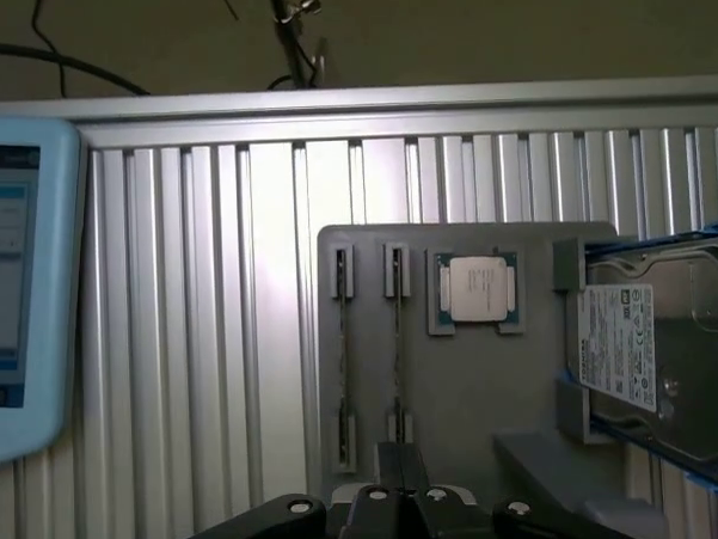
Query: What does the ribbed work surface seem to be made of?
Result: It seems to be made of a silvery metal, probably aluminium.
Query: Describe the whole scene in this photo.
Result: A gripper reaches in from the bottom edge over a grey holder on a ribbed metal surface. The holder carries a processor chip and two thin upright boards, with a hard drive in a blue-edged frame at the right. Part of a light blue device with a screen shows at the left, and cables hang in the background.
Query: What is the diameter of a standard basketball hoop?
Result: A standard basketball hoop is 18 inches, or about 46 centimetres, across.
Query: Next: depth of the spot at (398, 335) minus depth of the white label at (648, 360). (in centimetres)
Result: 8.9
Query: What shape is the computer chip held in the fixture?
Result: The chip is roughly square.
